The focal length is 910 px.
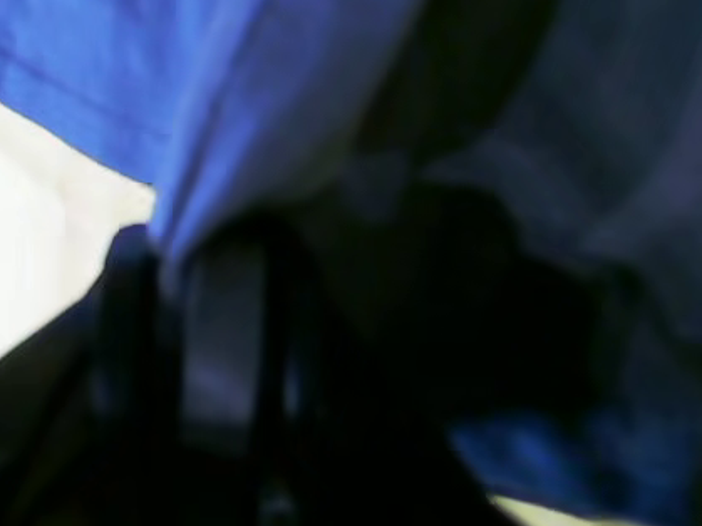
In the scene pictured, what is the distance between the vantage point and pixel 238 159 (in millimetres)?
104

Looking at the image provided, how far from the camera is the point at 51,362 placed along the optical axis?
88 millimetres

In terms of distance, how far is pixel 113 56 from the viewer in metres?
0.21

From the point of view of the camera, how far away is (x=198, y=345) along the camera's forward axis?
9.1cm

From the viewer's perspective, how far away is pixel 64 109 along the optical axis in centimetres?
22.8

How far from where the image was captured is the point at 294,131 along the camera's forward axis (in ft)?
0.35

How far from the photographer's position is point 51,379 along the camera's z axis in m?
0.09

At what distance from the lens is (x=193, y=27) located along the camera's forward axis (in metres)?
0.20
